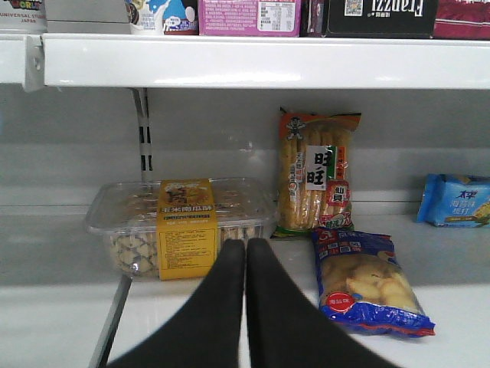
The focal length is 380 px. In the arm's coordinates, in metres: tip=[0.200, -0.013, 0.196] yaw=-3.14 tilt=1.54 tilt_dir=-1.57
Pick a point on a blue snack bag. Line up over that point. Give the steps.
Blue snack bag: at (367, 279)
Where the gripper would land: below the picture
Error right in the picture ~ 0.153 m
Error up in the picture ~ 0.263 m
Picture right, in the arm's axes = (cos(yaw), sin(yaw)) = (cos(-3.14), sin(-3.14)) = (-1.000, -0.002)
Picture up, in the arm's axes = (-sin(yaw), cos(yaw)) = (0.002, -1.000)
Move = error right * picture right + error up * picture up = 0.153 * (-1.000, -0.002) + 0.263 * (0.002, -1.000) = (-0.152, -0.263) m
Goal = tip + move = (0.200, -0.013) + (-0.152, -0.263) = (0.048, -0.276) m
Distance to move = sqrt((-0.152)**2 + (-0.263)**2) = 0.304 m
Lined up before moving (within 0.02 m)? 0.304 >= 0.02, so no
